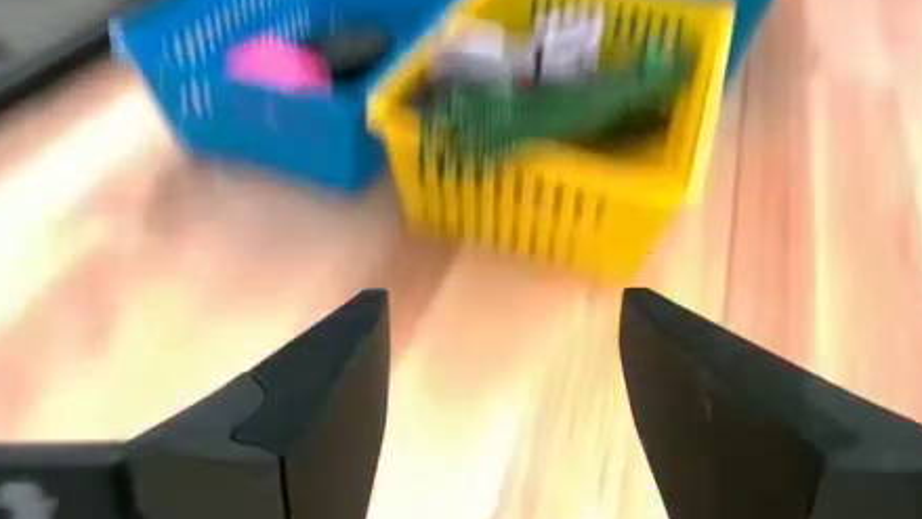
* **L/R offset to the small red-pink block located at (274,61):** Left: 90 mm
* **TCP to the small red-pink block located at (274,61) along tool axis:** 210 mm
